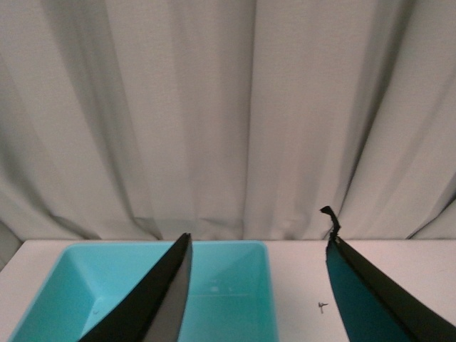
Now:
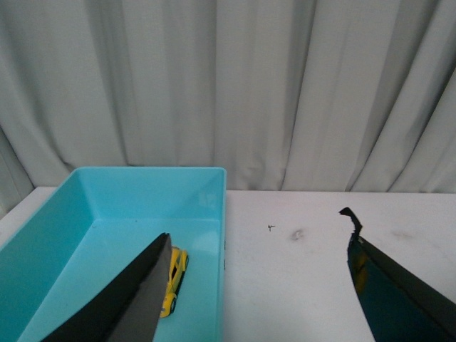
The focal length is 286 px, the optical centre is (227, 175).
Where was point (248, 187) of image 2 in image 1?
[283, 237]
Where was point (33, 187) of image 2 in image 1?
[20, 241]
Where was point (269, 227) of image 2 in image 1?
[320, 306]
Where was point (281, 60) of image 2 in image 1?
[349, 96]
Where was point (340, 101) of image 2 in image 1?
[426, 146]
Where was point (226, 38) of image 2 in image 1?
[271, 69]
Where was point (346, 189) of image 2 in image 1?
[408, 236]
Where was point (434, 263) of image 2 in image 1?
out of view
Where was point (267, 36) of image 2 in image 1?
[333, 64]
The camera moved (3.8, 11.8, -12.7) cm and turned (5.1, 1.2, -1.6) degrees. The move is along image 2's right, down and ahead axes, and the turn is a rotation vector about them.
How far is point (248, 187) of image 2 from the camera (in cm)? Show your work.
Same point in image 1: (283, 237)
Lens distortion: small
With the camera's turn undone = (283, 237) rotated by (-5.1, -1.2, 1.6) degrees = (276, 265)
Shift in y = 265 − 187 = 78 px
Pixels from centre = 265 − 175 = 90 px
Depth = (focal length × move down − pixels from centre × move ahead) / shift = (286 × 11.8 − 90 × (-12.7)) / 78 = (3374.8 − (-1143)) / 78 = 4517.8 / 78 = 57.9 cm
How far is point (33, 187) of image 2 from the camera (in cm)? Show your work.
Same point in image 1: (20, 241)
Lens distortion: small
With the camera's turn undone = (20, 241) rotated by (-5.1, -1.2, 1.6) degrees = (3, 264)
Shift in y = 264 − 187 = 77 px
Pixels from centre = 264 − 175 = 89 px
Depth = (focal length × move down − pixels from centre × move ahead) / shift = (286 × 11.8 − 89 × (-12.7)) / 77 = (3374.8 − (-1130.3)) / 77 = 4505.1 / 77 = 58.5 cm
